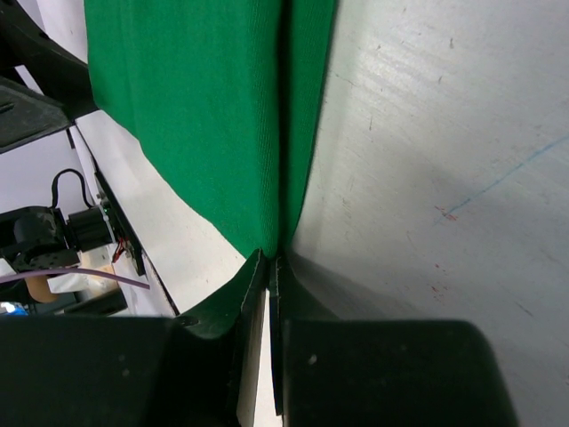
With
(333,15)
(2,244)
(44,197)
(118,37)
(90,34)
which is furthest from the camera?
(44,197)

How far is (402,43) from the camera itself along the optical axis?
0.074m

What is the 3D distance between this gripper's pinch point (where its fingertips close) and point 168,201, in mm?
153

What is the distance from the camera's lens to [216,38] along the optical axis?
11.3 cm

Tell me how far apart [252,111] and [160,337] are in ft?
0.282

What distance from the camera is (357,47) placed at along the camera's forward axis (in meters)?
0.083

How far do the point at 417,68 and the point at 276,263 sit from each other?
79 millimetres

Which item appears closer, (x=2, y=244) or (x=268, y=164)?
(x=268, y=164)

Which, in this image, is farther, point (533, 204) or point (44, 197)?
point (44, 197)

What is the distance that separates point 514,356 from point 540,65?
0.196ft

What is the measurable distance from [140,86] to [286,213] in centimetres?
11.8

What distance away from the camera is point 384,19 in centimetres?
7.5

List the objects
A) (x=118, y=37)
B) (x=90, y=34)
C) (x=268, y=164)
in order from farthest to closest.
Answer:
(x=90, y=34) → (x=118, y=37) → (x=268, y=164)

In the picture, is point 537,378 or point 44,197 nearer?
point 537,378

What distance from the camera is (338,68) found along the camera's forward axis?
0.295ft

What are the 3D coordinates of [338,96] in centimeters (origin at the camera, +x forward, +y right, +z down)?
(9.3, 1.4, -3.3)

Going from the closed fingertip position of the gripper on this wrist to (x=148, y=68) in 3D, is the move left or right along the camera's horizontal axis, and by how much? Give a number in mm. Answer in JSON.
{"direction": "left", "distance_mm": 61}

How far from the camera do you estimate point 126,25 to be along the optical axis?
177 mm

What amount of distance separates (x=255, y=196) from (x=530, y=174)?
0.274 ft

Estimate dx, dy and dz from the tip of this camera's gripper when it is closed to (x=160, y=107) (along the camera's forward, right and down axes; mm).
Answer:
(24, -56, -72)

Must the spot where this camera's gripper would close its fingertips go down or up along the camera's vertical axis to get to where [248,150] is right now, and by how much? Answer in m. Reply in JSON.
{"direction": "up", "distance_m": 0.040}

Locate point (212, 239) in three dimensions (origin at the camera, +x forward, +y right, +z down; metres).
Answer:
(0.216, -0.045, 0.013)

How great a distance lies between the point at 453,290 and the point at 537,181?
0.108ft

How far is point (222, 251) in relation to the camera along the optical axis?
208 mm

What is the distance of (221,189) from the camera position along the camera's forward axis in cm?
15.4

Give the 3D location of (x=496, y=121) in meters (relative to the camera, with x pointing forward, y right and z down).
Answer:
(0.064, 0.039, -0.018)

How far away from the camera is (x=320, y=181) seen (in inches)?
4.38
